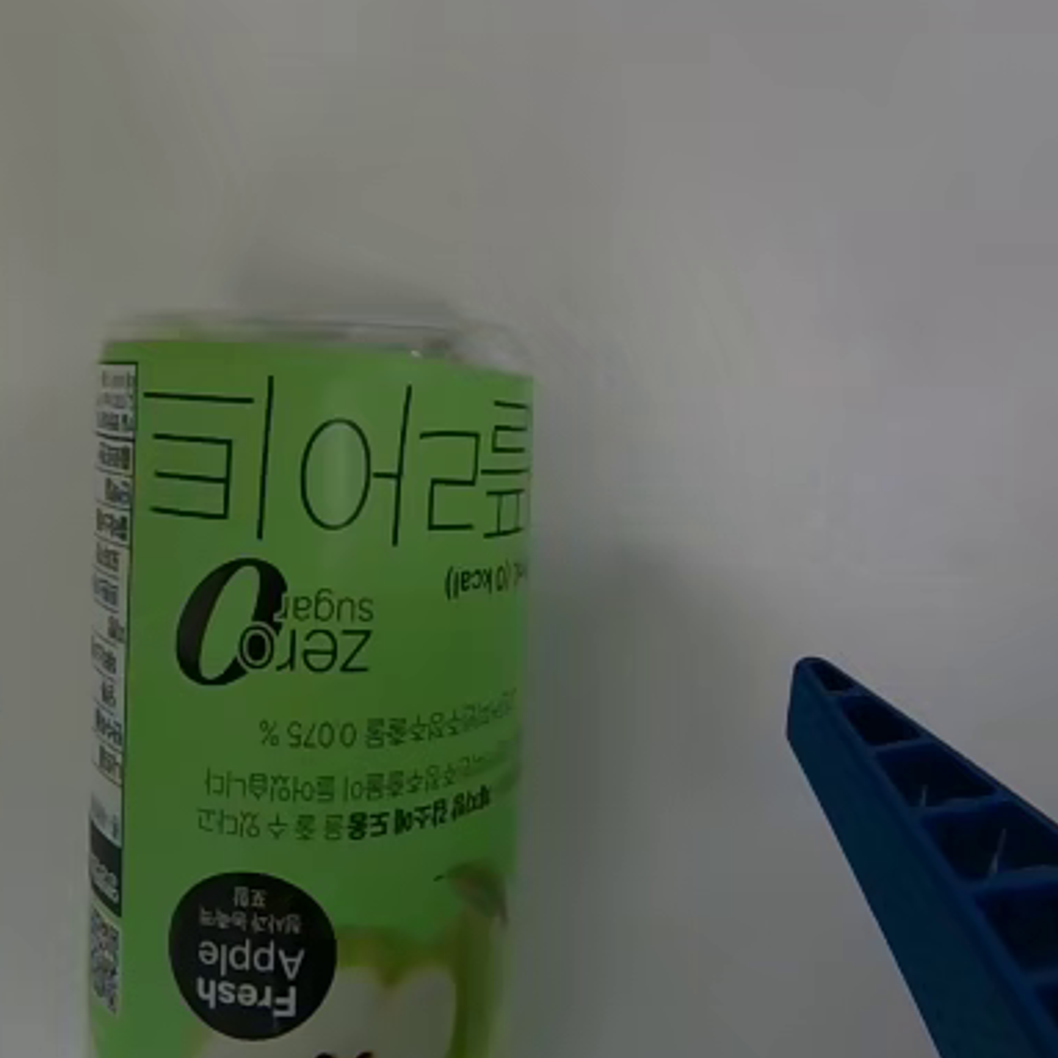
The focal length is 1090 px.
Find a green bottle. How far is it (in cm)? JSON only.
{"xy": [308, 802], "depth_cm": 13.4}
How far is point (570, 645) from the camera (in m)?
0.189
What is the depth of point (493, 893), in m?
0.150
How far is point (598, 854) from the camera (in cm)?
18.8
